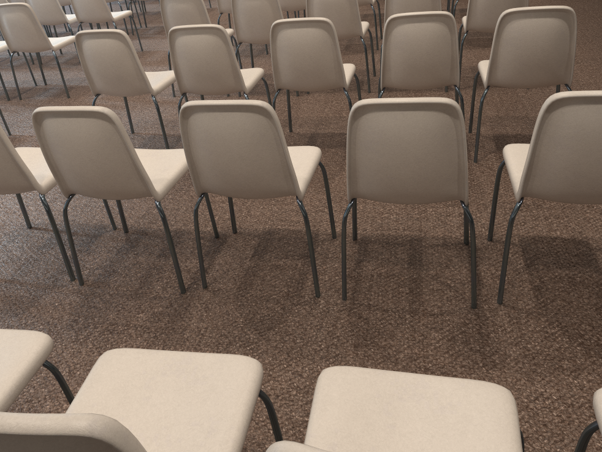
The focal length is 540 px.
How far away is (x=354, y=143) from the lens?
72.2 inches

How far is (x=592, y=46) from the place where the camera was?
4.66 meters

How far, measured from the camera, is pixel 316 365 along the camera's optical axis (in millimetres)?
2005

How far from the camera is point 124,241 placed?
278cm

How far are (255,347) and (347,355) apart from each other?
34 centimetres

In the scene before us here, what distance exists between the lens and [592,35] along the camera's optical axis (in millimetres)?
4930

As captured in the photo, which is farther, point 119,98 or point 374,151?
point 119,98

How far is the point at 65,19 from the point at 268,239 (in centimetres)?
450

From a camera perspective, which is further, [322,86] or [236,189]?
[322,86]

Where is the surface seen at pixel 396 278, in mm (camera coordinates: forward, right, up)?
(2344, 405, -219)

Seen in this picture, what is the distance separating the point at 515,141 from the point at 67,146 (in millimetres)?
2555

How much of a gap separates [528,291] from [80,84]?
15.0 ft

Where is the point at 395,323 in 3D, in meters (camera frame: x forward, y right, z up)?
(2.13, 0.36, -0.37)

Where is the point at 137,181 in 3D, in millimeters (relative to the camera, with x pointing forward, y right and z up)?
(2120, -646, 177)

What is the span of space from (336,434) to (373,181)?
919 millimetres

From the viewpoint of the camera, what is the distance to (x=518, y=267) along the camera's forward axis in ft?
7.64

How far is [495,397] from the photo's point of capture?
1.26 m

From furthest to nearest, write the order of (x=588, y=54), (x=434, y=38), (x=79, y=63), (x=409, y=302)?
(x=79, y=63) → (x=588, y=54) → (x=434, y=38) → (x=409, y=302)

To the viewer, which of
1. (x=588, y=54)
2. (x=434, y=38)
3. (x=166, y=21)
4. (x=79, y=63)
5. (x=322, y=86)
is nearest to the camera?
(x=434, y=38)

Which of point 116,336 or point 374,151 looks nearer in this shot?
point 374,151

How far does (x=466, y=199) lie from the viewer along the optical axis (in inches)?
75.5

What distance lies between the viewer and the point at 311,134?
3.66 m

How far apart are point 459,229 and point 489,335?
0.67 metres
